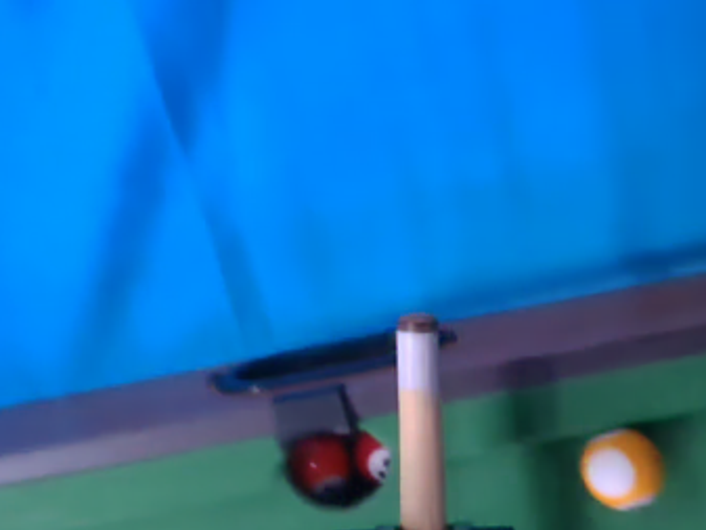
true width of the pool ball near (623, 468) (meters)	0.026
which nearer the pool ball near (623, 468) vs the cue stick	cue stick
